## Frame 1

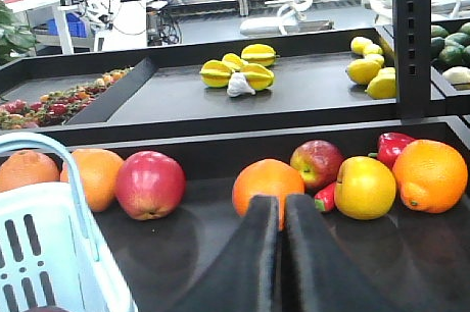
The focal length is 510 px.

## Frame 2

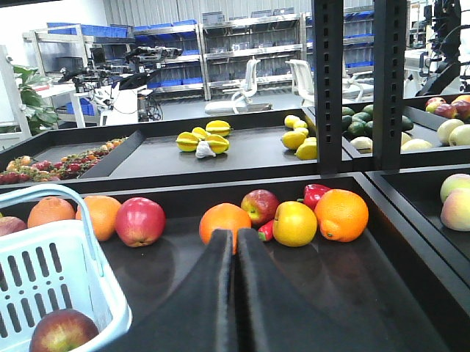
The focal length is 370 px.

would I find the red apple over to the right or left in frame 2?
Left.
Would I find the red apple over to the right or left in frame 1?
Left.
